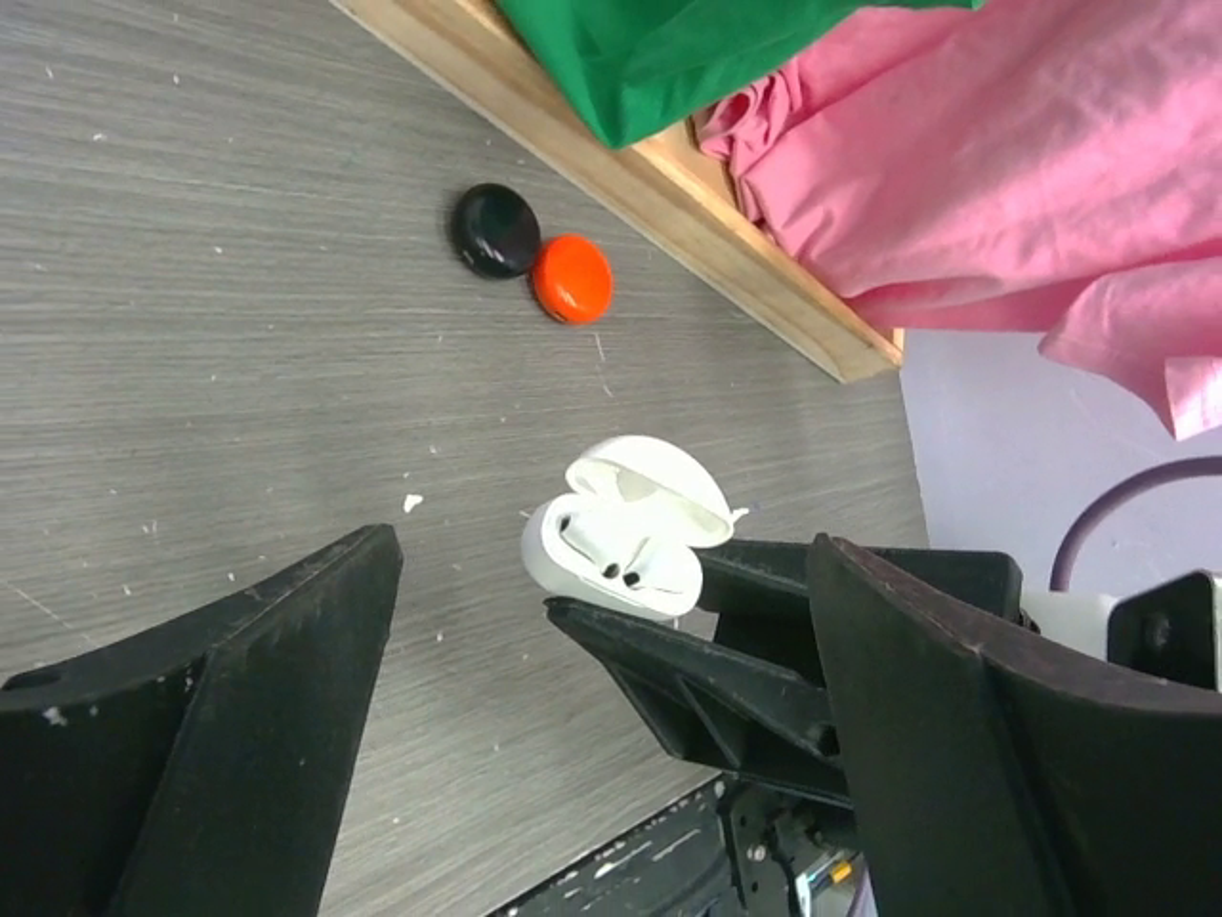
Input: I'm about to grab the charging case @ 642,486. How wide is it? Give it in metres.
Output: Probably around 0.040 m.
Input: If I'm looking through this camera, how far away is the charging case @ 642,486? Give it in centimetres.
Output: The depth is 18.8 cm.
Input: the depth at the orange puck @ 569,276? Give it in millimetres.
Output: Somewhere near 403 mm.
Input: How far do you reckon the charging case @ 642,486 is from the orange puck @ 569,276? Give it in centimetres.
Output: Roughly 24.2 cm.
